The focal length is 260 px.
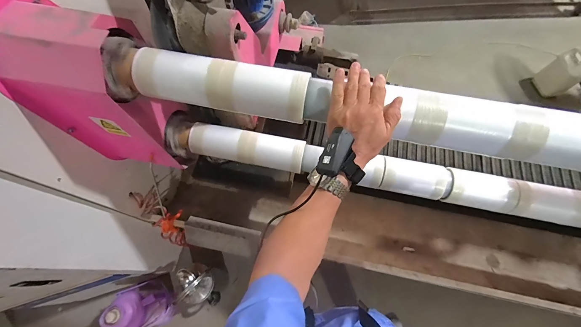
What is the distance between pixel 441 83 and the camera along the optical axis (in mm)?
1733

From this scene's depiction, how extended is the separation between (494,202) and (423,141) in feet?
1.17

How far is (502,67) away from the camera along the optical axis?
1.69 metres

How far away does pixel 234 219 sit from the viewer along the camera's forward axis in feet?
3.90

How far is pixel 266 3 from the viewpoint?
0.74 m

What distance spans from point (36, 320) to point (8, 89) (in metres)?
1.27

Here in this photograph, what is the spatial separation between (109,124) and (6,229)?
33.3 cm

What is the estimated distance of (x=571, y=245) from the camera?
3.208ft

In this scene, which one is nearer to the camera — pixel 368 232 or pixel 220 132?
pixel 220 132

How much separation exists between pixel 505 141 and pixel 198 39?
573 millimetres

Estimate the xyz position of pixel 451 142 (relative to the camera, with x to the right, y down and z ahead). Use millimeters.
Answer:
(277, -36, 442)

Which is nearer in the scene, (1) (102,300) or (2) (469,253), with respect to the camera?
(2) (469,253)

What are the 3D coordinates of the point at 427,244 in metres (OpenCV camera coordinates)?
(0.547, 0.323, 1.023)

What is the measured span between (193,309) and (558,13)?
9.194 feet

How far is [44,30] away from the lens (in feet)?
1.29

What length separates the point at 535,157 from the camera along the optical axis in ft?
1.39

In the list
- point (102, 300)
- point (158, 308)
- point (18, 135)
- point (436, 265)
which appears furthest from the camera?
point (102, 300)

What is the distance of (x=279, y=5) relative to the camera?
2.651 ft

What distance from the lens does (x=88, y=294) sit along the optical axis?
1.18 metres

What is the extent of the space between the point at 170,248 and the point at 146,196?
1.615 ft

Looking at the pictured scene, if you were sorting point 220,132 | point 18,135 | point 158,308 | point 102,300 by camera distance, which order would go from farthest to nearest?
point 102,300
point 158,308
point 220,132
point 18,135

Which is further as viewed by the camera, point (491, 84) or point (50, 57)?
point (491, 84)

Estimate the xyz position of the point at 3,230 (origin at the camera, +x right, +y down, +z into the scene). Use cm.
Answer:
(-62.7, 14.6, 56.1)
